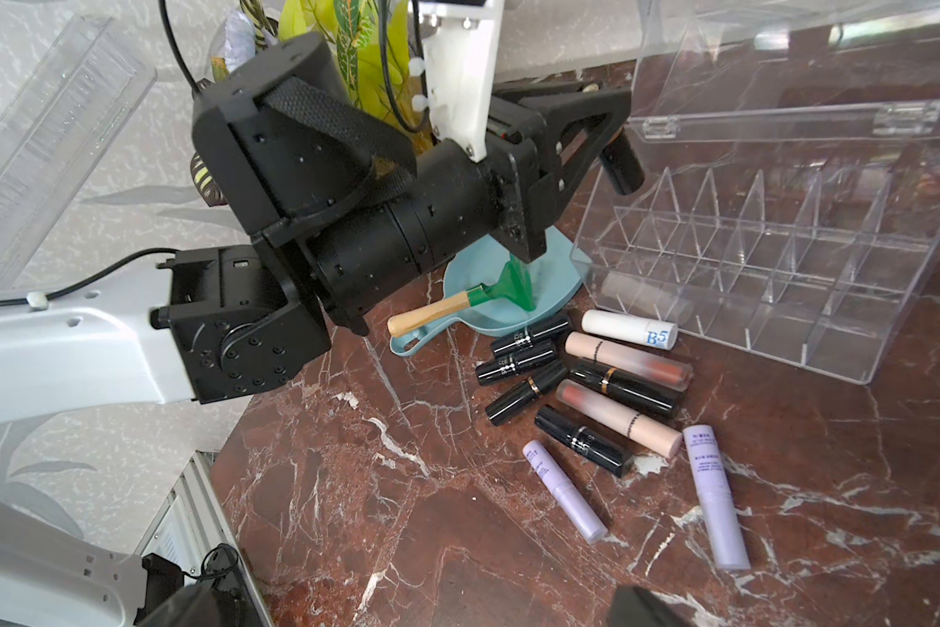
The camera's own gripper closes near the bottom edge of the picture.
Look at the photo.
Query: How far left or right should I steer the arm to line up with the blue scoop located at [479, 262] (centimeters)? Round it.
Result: 8 to the right
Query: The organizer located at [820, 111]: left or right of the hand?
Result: right
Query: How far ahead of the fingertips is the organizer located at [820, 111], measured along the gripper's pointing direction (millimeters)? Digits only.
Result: 202
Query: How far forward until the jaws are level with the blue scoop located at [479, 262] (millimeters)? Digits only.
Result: 412
